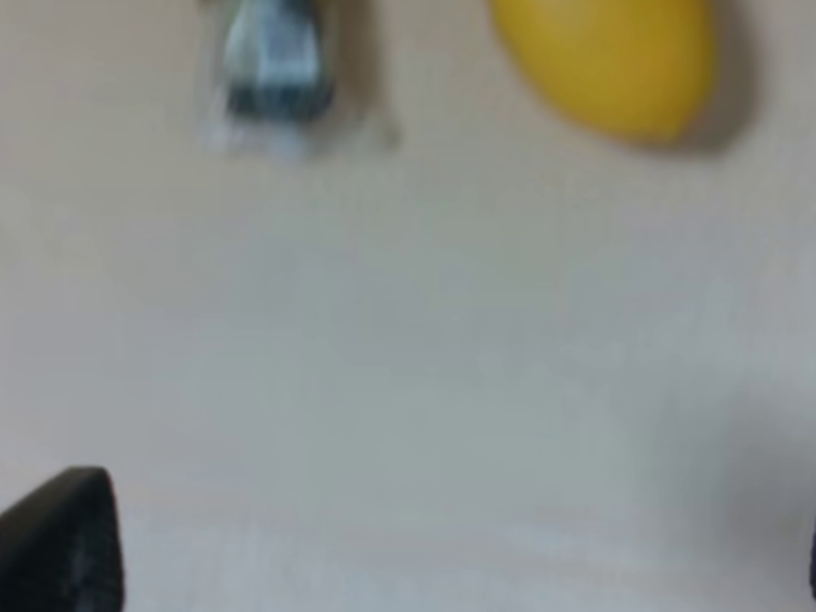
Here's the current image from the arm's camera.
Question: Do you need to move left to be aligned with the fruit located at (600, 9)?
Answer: no

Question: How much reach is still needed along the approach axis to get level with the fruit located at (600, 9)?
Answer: Looks like 15.9cm.

